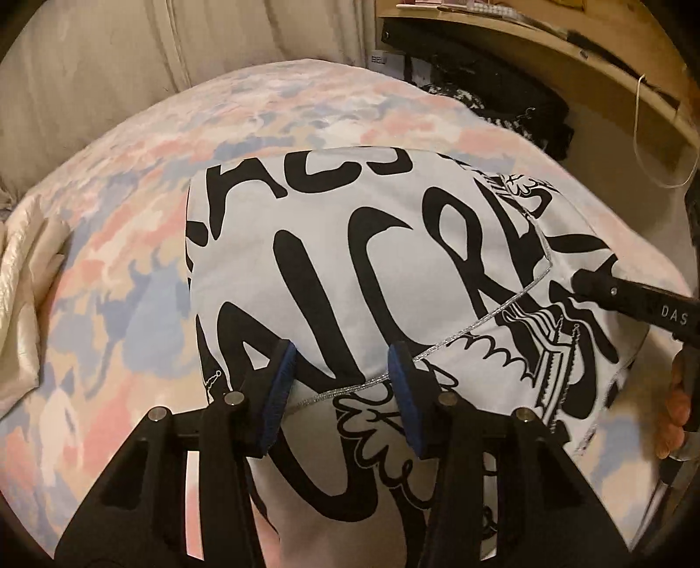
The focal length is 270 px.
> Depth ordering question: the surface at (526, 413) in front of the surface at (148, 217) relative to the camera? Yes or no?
yes
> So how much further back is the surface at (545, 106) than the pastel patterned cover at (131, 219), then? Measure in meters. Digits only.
0.266
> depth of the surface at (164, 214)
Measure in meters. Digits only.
0.332
